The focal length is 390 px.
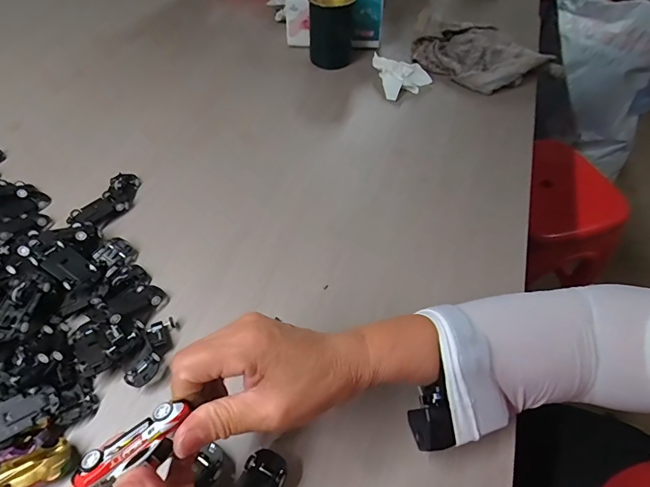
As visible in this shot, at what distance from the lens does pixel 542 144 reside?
85.5 centimetres

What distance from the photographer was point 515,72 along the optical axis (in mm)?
594

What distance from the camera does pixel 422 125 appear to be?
0.622 metres

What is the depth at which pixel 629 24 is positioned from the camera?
2.833 ft

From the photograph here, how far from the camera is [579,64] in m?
0.954

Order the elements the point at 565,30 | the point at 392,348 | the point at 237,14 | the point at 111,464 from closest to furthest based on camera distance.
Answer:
the point at 111,464 → the point at 392,348 → the point at 237,14 → the point at 565,30

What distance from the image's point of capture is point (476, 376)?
10.97 inches

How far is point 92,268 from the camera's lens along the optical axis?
381 mm

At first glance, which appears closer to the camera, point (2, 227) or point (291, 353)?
point (291, 353)

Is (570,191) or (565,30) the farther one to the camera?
(565,30)

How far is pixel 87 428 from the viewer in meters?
0.319

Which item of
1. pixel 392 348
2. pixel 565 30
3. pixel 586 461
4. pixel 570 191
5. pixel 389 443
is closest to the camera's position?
pixel 392 348

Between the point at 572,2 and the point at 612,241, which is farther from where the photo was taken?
the point at 572,2

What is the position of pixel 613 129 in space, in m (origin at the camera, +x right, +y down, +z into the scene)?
(0.817, -0.324, 1.113)

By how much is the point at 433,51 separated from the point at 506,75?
119 mm

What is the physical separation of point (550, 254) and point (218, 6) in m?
0.848

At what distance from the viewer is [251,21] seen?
749 mm

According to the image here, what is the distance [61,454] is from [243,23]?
743 millimetres

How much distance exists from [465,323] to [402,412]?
0.090 meters

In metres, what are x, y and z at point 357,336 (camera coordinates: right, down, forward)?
(0.023, 0.066, 0.279)

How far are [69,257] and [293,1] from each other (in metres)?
0.524

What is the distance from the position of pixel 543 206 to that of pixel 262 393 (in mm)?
810

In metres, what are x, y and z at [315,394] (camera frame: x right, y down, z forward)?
(-0.005, 0.092, 0.238)
